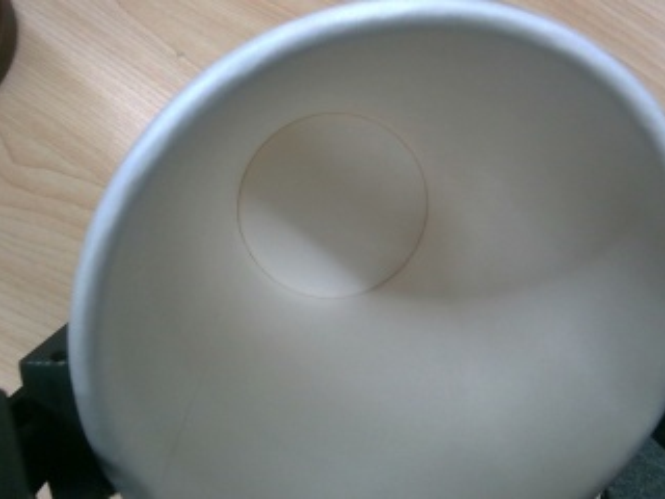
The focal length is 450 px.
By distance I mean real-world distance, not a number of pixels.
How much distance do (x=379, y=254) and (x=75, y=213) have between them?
0.588 feet

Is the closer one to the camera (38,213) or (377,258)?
(377,258)

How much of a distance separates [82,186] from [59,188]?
0.038 ft

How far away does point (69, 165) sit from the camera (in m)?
0.240

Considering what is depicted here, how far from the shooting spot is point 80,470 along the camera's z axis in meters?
0.063

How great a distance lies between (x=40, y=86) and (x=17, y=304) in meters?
0.116

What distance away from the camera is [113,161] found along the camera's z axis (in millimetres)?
240

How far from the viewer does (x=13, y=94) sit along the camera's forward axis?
24.5 centimetres

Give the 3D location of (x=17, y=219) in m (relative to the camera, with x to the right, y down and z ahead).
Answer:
(-0.160, -0.015, 0.236)

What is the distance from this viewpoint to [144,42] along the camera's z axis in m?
0.251

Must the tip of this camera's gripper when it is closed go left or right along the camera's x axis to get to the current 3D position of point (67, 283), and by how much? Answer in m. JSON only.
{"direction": "left", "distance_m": 0.146}

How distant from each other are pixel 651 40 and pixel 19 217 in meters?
0.365

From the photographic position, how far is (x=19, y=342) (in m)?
0.226

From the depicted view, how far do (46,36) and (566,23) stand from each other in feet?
0.963

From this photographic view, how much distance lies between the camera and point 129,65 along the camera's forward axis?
249 mm

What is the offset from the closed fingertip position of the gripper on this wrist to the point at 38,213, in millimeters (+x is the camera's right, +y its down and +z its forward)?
(-164, -25, 124)

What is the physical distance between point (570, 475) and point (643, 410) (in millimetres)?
16

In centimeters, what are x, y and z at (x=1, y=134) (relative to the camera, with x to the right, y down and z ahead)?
(-17.3, -6.0, 24.2)

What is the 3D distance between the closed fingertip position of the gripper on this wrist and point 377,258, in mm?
23

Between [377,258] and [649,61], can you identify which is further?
[649,61]

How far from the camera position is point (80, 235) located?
0.771ft

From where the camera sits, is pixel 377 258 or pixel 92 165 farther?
pixel 92 165

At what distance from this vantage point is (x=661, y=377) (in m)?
0.067

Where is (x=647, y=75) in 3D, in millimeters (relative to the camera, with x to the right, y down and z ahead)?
(184, -101, 254)
